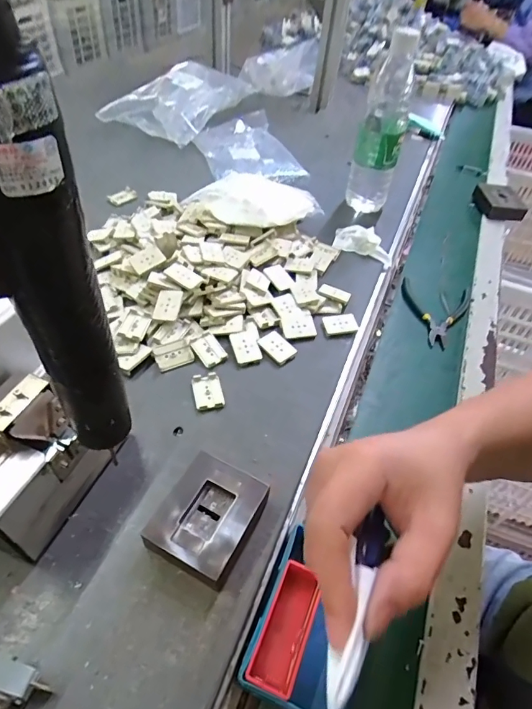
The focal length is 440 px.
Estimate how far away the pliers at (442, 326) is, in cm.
59.9
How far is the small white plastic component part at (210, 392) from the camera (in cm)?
43.6
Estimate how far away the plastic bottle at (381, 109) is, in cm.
61.9
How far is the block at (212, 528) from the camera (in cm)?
33.9
